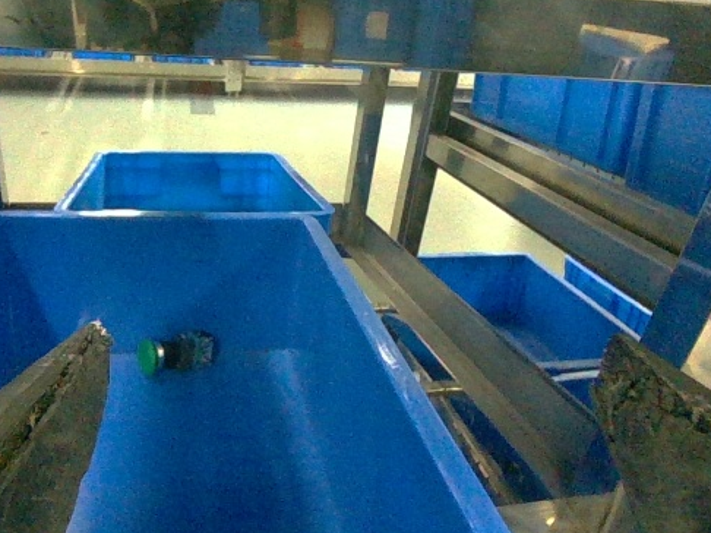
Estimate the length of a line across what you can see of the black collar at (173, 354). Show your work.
Real span ≈ 8.3 cm
Endpoints: (138, 361), (215, 346)
Apparent span = √((215 - 138)² + (361 - 346)²) = 78 px
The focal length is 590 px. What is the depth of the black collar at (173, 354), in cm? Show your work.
Depth = focal length × real span / apparent span = 590 × 8.3 / 78 = 62.8 cm
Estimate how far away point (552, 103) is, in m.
0.937
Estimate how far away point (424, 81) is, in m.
0.989
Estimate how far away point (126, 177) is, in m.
1.030
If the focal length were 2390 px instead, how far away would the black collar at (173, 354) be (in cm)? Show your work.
Depth = focal length × real span / apparent span = 2390 × 8.3 / 78 = 254.3 cm
